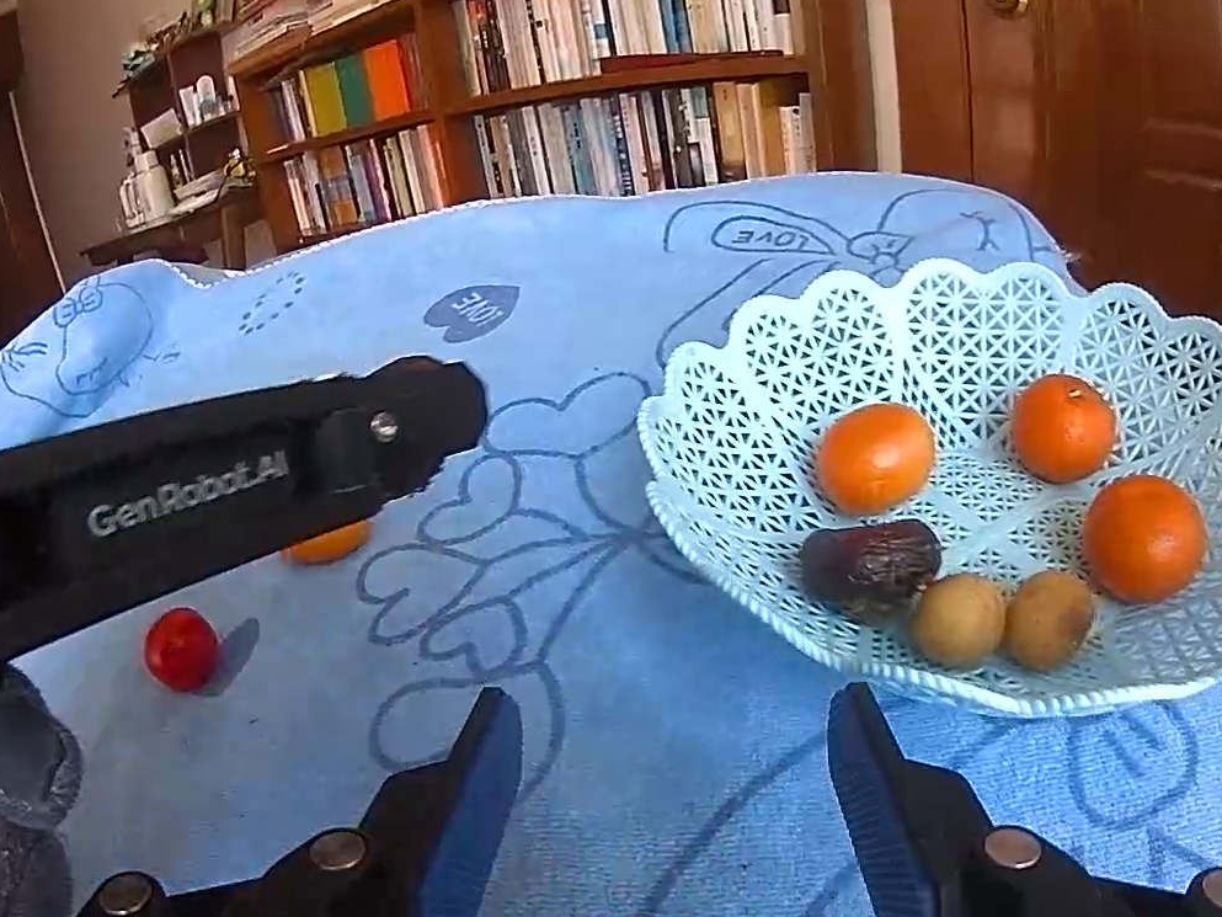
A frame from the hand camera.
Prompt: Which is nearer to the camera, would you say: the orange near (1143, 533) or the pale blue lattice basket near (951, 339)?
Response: orange

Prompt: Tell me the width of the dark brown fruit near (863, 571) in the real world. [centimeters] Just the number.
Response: 3.8

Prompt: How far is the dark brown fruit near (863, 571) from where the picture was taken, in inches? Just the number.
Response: 7.7

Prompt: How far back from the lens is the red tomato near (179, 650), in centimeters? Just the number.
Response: 21.8

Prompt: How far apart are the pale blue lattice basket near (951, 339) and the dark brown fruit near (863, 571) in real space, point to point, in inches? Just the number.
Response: 5.5

